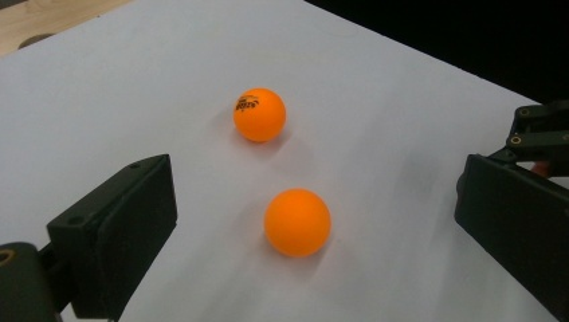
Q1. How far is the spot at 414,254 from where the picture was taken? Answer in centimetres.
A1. 20.0 centimetres

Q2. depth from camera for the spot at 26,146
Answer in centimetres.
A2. 19.8 centimetres

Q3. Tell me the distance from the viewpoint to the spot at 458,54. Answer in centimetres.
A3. 45.3 centimetres

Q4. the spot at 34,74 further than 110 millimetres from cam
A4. yes

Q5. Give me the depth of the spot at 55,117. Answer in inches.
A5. 8.5 inches

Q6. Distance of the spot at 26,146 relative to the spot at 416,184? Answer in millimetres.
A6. 288 millimetres

